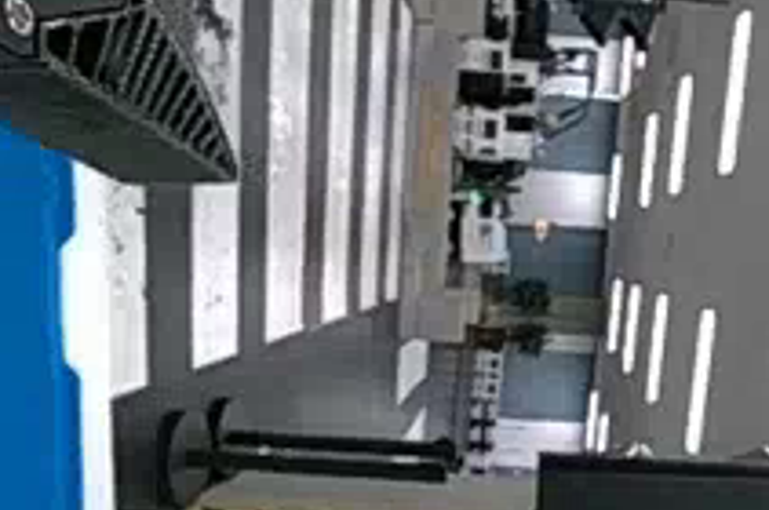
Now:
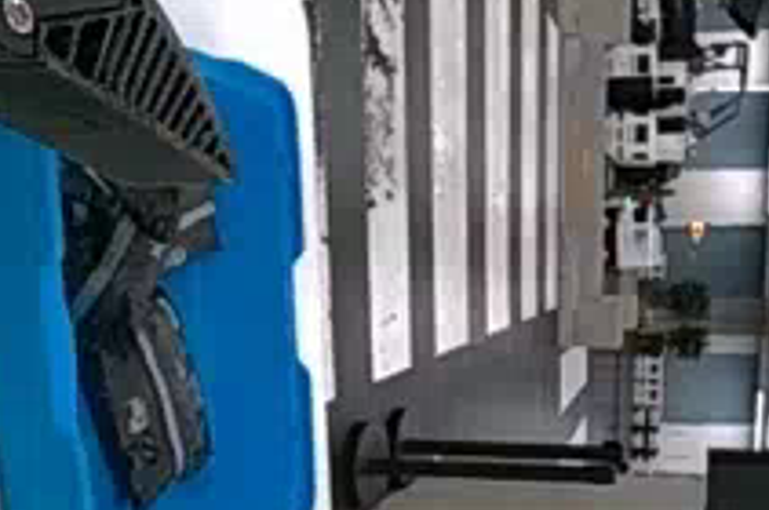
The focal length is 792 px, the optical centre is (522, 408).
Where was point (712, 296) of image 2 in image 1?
[553, 295]
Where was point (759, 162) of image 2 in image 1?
[603, 167]
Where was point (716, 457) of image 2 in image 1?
[546, 461]
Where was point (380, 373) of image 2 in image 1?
[202, 359]
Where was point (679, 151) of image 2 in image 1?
[526, 149]
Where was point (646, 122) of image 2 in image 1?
[496, 118]
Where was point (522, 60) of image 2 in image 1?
[372, 41]
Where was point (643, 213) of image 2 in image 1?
[488, 208]
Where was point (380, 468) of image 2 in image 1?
[200, 460]
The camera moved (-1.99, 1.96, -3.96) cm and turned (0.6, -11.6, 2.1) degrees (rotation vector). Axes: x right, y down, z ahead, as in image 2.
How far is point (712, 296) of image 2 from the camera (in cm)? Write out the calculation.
Same point in image 1: (553, 295)
Lens distortion: small
Corrected for the turn = (553, 295) rotated by (-0.6, 11.6, -2.1) degrees = (713, 296)
Shift in x = 713 - 712 = 1 px, too small to triangulate
Estimated depth ≈ 1117.0 cm
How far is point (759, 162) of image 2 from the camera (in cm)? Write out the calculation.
Same point in image 1: (603, 167)
Lens distortion: small
Corrected for the turn = (603, 167) rotated by (-0.6, 11.6, -2.1) degrees = (761, 160)
Shift in x = 761 - 759 = 2 px, too small to triangulate
Estimated depth ≈ 1063.9 cm
